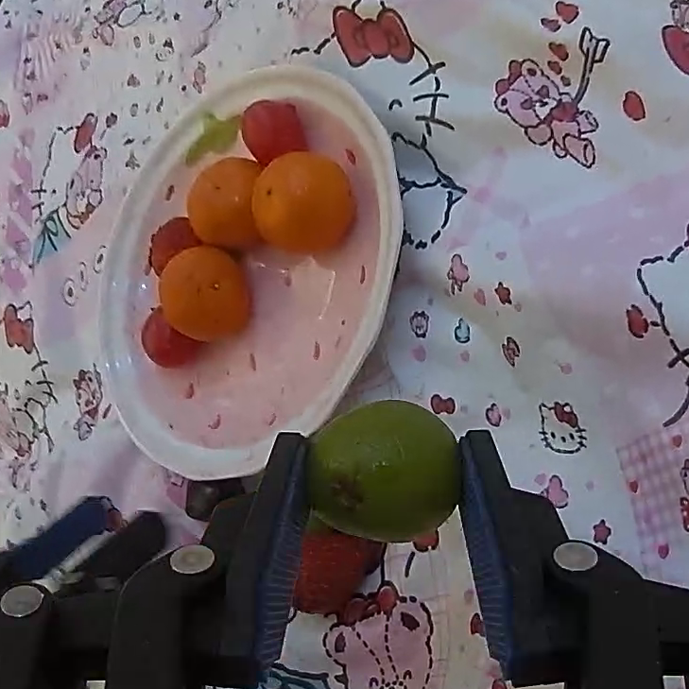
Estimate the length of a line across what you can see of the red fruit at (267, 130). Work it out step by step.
True size ≈ 2.9 cm
Edge pixels: (243, 140), (300, 118)
Size in pixels = √((300 − 243)² + (140 − 118)²) = 61 px
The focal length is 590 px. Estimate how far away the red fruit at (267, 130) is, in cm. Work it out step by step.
Distance from the camera = focal length × true size / size in pixels = 590 × 2.9 / 61 = 28.0 cm
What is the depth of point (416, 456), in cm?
10.8
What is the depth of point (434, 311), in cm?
21.2
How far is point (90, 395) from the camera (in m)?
0.345
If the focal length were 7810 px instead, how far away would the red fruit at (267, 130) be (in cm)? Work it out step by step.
Distance from the camera = focal length × true size / size in pixels = 7810 × 2.9 / 61 = 371.3 cm
